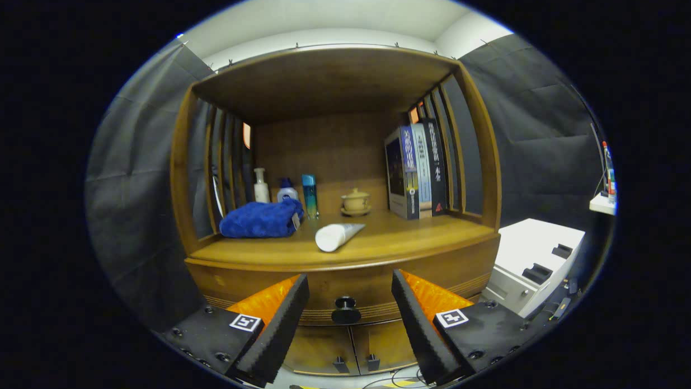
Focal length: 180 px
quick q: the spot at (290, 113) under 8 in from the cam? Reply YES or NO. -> NO
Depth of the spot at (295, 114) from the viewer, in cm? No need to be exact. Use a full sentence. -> The spot at (295, 114) has a depth from the camera of 52 cm.
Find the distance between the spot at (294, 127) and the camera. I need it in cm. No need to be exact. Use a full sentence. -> Measured from the camera, the spot at (294, 127) is 57 cm away.
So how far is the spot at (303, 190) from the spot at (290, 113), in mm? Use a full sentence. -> A string stretched from the spot at (303, 190) to the spot at (290, 113) would measure 287 mm.
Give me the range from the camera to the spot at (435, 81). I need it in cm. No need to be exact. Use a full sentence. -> The z-distance from the camera to the spot at (435, 81) is 33 cm.
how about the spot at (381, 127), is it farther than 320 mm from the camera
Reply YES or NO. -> YES
